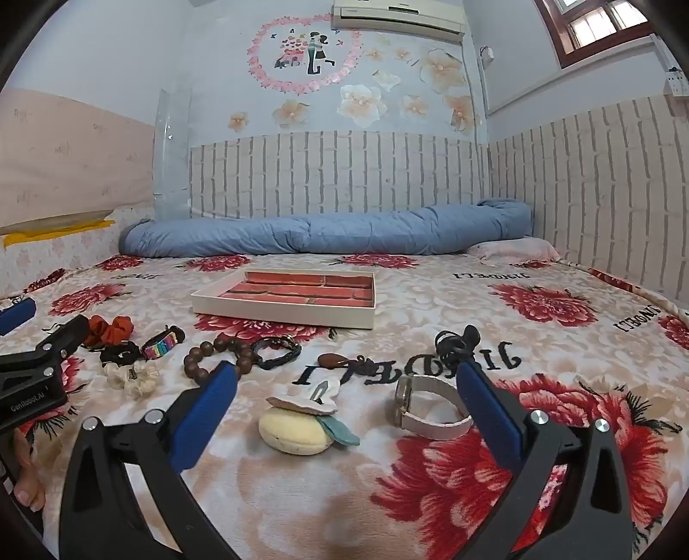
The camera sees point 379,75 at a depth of 120.9 cm.
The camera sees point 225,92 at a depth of 119.9 cm.
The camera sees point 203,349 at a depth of 30.4 cm.
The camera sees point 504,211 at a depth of 96.7 cm.
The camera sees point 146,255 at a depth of 101.7 cm.
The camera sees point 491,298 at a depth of 51.6 cm.
